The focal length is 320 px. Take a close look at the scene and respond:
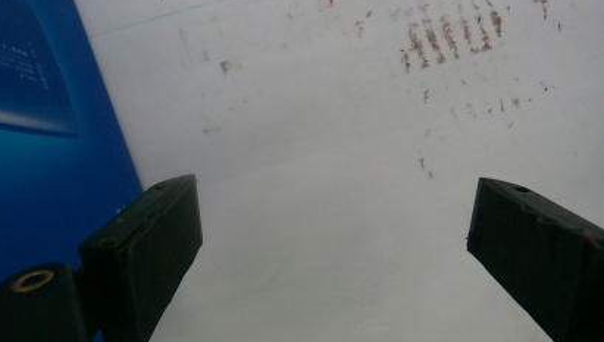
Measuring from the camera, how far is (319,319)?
0.724 feet

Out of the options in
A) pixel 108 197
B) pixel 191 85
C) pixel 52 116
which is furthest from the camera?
pixel 191 85

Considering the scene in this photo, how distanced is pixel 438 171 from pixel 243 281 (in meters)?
0.15

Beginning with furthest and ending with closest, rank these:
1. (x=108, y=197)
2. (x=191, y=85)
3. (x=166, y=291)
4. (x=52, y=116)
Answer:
(x=191, y=85) → (x=108, y=197) → (x=52, y=116) → (x=166, y=291)

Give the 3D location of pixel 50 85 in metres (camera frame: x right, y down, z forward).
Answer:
(-0.117, -0.040, 0.145)

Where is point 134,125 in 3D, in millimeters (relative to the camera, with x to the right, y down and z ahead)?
(-108, -29, 203)

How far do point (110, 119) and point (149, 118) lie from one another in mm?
22

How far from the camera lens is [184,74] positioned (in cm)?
20.2

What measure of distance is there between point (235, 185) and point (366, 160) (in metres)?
0.09

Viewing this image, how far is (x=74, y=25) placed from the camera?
0.603 ft

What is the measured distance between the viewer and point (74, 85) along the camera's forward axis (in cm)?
16.4

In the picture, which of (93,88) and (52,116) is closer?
(52,116)

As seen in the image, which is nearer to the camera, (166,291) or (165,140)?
(166,291)

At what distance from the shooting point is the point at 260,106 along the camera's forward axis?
0.21 meters

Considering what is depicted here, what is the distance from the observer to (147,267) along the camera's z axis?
6.9 centimetres

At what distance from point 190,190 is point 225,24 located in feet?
0.49

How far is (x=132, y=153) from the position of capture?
0.20 metres

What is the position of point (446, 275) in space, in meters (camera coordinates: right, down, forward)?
(0.101, 0.073, 0.223)

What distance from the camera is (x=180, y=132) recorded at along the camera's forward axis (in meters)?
0.20

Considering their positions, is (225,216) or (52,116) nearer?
(52,116)

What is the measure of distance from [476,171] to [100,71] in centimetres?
25.6

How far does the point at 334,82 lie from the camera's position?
0.21 m

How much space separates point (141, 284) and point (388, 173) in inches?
6.93
